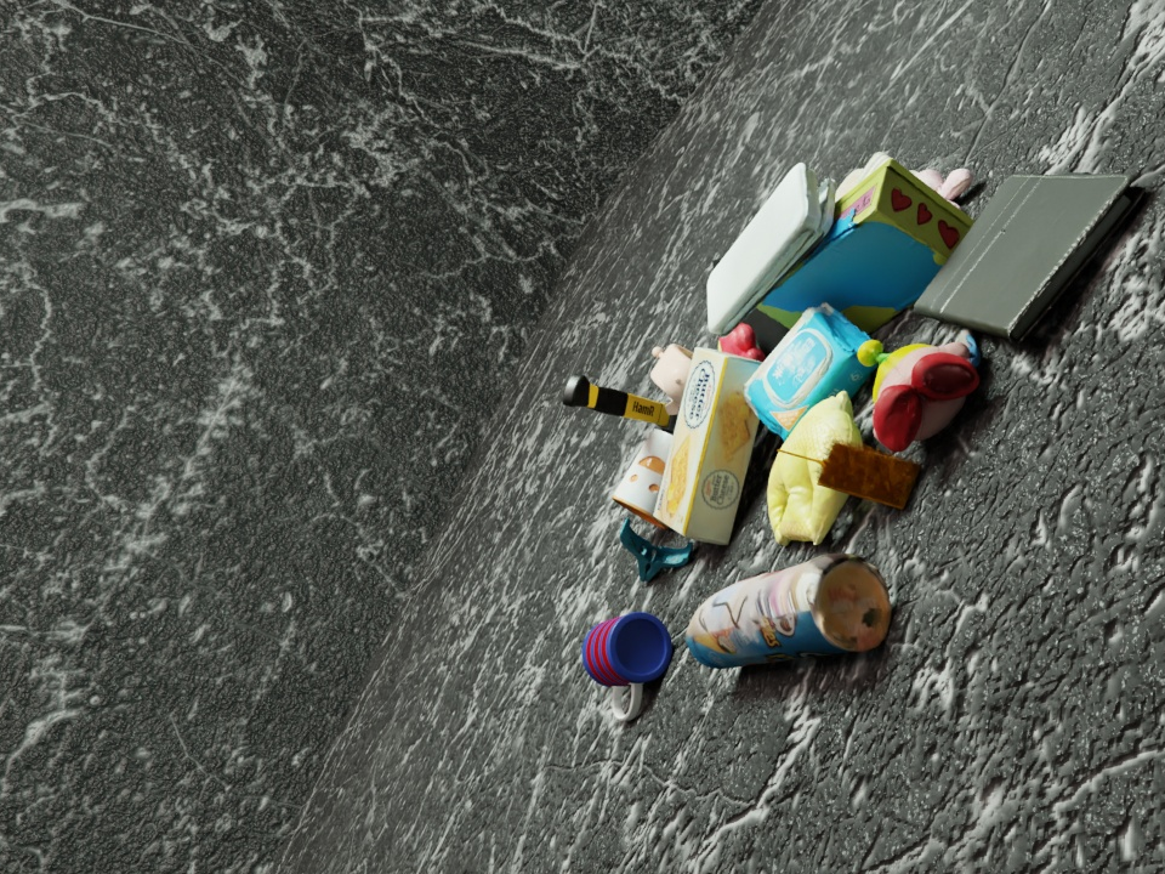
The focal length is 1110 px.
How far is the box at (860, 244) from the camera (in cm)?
116.5
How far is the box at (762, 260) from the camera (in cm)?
118.7
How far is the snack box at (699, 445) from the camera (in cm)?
125.7
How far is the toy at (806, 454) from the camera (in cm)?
107.0
